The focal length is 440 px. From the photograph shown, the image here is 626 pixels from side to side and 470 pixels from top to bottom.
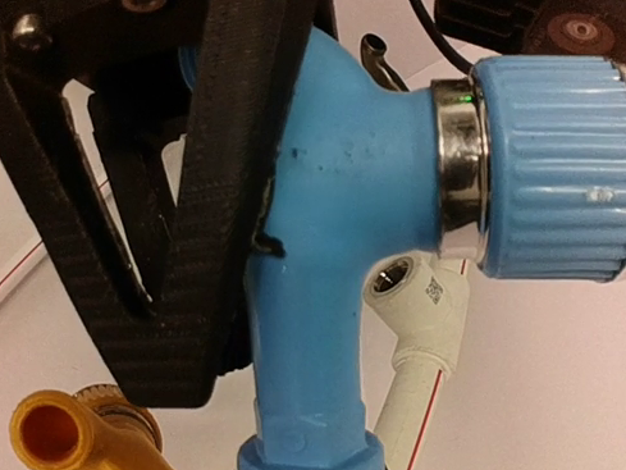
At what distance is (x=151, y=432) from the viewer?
0.437 feet

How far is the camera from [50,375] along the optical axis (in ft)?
1.342

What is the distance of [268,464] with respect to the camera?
67mm

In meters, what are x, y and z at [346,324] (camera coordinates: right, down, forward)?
(0.005, 0.013, 0.065)

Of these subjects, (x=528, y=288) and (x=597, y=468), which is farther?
(x=528, y=288)

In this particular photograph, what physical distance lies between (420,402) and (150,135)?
0.161m

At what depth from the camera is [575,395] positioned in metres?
0.500

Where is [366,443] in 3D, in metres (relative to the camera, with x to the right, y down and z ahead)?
(0.010, 0.037, 0.072)

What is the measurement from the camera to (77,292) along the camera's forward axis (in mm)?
61

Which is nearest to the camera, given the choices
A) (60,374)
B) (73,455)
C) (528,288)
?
(73,455)

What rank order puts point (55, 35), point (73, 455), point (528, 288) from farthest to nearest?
1. point (528, 288)
2. point (73, 455)
3. point (55, 35)

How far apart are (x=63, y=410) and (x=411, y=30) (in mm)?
822

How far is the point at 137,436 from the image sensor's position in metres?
0.111

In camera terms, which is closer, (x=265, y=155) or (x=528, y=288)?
(x=265, y=155)

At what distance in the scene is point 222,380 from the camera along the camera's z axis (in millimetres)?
561

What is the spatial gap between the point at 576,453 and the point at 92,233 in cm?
63.8

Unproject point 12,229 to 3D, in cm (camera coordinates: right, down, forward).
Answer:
(-34.5, -0.9, 42.7)

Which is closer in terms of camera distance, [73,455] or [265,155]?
[265,155]

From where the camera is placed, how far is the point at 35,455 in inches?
3.07

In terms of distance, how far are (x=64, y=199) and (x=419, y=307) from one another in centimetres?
18.2

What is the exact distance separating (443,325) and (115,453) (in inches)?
6.57

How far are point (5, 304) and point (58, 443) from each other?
41.7cm

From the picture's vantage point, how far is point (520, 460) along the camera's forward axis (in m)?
0.525
